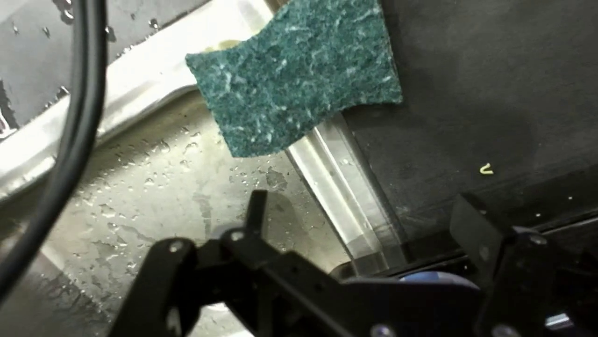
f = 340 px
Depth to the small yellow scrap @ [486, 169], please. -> It's roughly 9.5 in from the lens.
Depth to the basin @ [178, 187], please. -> It's roughly 17.0 in from the lens.
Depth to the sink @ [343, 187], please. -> It's roughly 10.0 in from the lens.
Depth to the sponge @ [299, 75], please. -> It's roughly 7.4 in from the lens.
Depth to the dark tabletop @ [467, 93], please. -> It's roughly 8.6 in from the lens.
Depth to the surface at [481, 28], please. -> It's roughly 8.0 in from the lens.
